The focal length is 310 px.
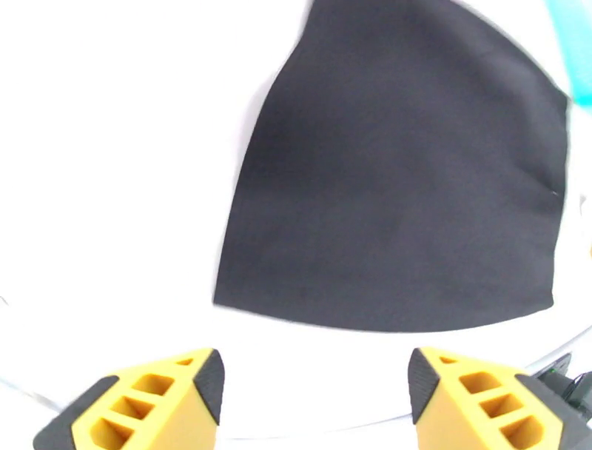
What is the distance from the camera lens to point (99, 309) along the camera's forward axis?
0.202 m

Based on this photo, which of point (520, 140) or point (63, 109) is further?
point (520, 140)

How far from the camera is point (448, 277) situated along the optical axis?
27.5cm

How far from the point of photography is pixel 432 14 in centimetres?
26.9

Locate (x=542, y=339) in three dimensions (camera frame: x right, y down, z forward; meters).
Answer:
(0.353, 0.183, 0.331)

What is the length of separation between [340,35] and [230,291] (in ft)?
0.781

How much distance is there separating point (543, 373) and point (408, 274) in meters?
0.373

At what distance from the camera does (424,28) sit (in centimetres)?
26.6

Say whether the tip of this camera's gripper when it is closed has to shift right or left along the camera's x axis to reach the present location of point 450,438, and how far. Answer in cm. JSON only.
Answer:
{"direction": "right", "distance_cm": 3.2}

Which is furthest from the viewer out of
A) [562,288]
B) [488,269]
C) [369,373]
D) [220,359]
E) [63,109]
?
[562,288]

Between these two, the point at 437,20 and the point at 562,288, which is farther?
the point at 562,288

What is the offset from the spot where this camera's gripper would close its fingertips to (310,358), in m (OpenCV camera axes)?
(-0.001, 0.071, 0.154)

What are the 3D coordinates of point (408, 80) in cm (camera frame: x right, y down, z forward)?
(9.5, -12.9, 26.0)

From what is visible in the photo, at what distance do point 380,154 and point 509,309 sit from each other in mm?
251

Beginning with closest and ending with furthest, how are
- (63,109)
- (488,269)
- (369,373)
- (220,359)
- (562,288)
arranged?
1. (220,359)
2. (63,109)
3. (369,373)
4. (488,269)
5. (562,288)

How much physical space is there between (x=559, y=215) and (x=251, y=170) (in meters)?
0.411

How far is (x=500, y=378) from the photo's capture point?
0.199 feet

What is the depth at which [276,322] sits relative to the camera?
23.7 centimetres

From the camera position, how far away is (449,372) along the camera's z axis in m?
0.069

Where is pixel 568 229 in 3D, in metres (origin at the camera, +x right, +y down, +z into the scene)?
(0.394, 0.017, 0.336)

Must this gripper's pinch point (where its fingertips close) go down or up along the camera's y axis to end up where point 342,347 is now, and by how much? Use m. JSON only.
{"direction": "down", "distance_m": 0.063}

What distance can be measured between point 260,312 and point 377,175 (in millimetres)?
145

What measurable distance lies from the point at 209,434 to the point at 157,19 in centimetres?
29.4

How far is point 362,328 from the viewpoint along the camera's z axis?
0.255 meters

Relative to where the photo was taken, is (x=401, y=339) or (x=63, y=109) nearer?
(x=63, y=109)

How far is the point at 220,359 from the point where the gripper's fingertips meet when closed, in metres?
0.032

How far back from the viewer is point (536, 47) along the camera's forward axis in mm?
322
